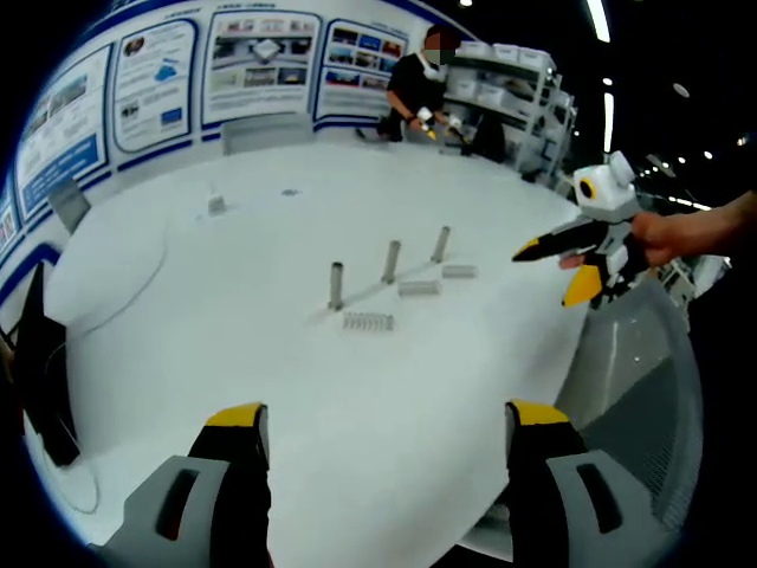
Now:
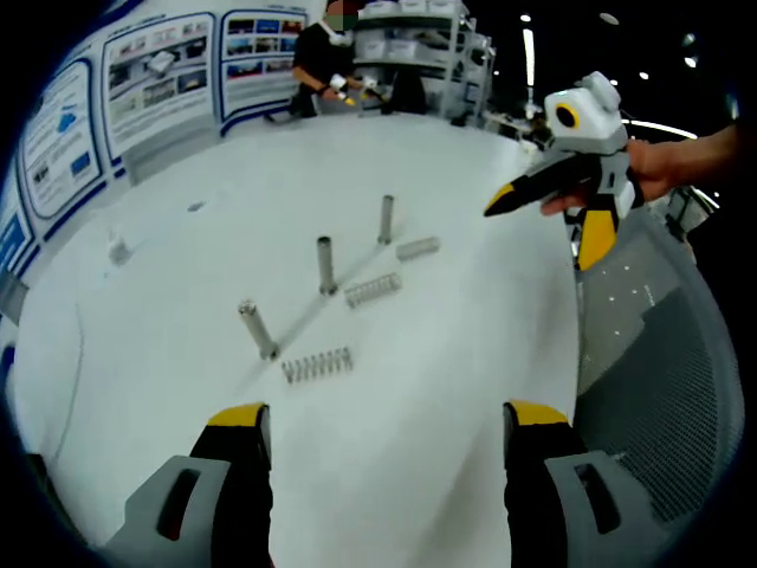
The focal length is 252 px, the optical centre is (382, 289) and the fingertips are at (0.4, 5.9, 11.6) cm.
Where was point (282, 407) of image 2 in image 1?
[334, 343]
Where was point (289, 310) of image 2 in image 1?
[357, 284]
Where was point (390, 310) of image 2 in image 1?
[428, 307]
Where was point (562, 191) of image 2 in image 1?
[578, 250]
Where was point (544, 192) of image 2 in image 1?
[563, 249]
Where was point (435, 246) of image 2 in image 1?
[474, 274]
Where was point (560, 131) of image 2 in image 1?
[582, 201]
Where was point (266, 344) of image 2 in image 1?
[336, 299]
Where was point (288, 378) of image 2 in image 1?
[344, 323]
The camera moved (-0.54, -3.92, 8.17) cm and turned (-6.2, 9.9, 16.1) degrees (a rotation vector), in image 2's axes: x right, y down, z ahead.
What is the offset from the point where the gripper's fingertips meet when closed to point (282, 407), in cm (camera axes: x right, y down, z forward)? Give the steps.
Same point in image 1: (334, 343)
Lens distortion: too large to triangulate
Depth by eye ≈ 15.1 cm
Right of the camera ≈ -7.0 cm
Down from the camera ≈ 8.2 cm
From the fingertips = (right, down, depth) − fingertips = (-7.0, 8.2, 15.1) − (0.4, 5.9, 11.6) = (-7.4, 2.3, 3.5) cm
Between the fingers? no
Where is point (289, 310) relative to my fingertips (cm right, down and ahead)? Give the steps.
Same point in image 1: (357, 284)
Lens distortion: small
Corrected for the turn = (357, 284) rotated by (6.2, -9.9, -16.1) degrees = (308, 270)
Disparity in y = 270 − 310 = -40 px
Pixels from centre = 270 − 289 = -19 px
Depth = (focal length × move down − pixels from centre × move ahead) ÷ disparity = (252 × (-3.92) − (-19) × 8.17) ÷ (-40) = (-987.84 − (-155.23)) ÷ (-40) = -832.61 ÷ (-40) = 20.8 cm
Right of the camera ≈ -8.1 cm
Down from the camera ≈ 1.8 cm
From the fingertips = (right, down, depth) − fingertips = (-8.1, 1.8, 20.8) − (0.4, 5.9, 11.6) = (-8.5, -4.1, 9.2) cm
Between the fingers? no
